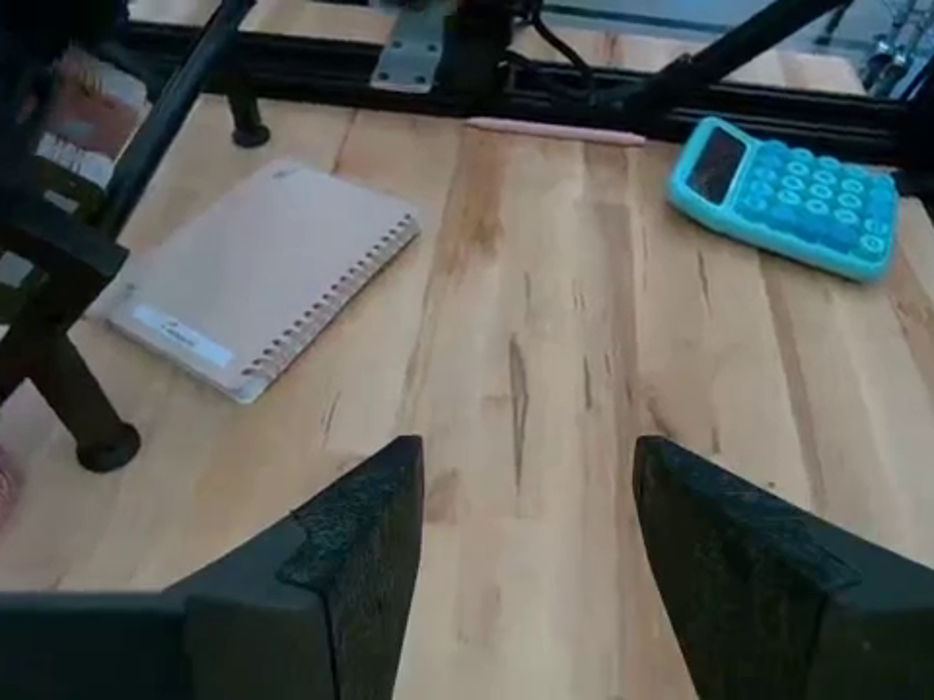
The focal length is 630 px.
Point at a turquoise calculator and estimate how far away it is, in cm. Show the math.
Pixel: (794, 203)
Endpoints: (677, 163), (893, 234)
Apparent size = sqrt((893 - 677)^2 + (234 - 163)^2) = 227 px
Physical size: about 15.2 cm
Distance = focal length * physical size / apparent size = 630 * 15.2 / 227 = 42.2 cm
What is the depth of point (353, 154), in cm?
48.7
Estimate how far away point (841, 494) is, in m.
0.326
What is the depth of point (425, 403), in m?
0.349
